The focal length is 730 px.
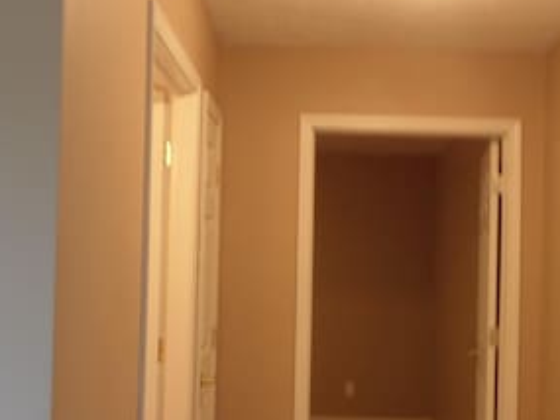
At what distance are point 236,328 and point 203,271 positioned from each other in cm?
54

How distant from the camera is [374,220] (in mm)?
6928

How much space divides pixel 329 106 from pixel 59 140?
2.28 meters

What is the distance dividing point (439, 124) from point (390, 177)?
3.43 meters

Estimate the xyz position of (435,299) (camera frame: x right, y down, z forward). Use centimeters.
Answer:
(146, 84, 676)

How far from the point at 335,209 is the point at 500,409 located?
145 inches

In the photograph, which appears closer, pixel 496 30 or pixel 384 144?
pixel 496 30

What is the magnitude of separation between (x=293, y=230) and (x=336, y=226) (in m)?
3.43

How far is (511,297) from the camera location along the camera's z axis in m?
3.46

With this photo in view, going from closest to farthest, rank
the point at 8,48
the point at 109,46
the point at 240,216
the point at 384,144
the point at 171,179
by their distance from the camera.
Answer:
the point at 8,48 → the point at 109,46 → the point at 171,179 → the point at 240,216 → the point at 384,144

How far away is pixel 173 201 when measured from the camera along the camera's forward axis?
2.91 metres

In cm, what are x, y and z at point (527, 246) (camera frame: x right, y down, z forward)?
(120, 18, 348)

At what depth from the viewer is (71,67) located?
1481 mm

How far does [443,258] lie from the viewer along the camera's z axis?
6399 mm

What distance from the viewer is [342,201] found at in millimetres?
6952

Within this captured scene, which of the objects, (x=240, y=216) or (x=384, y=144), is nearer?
(x=240, y=216)

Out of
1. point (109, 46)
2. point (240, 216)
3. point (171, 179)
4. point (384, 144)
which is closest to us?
point (109, 46)

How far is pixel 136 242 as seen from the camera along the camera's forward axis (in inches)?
77.4

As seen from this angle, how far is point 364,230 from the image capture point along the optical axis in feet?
22.7

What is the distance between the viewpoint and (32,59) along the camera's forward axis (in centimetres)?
144

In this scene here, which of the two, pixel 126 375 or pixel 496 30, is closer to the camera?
pixel 126 375

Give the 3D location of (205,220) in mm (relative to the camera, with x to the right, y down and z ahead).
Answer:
(-310, 49, 3109)

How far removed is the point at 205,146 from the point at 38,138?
1.62 m
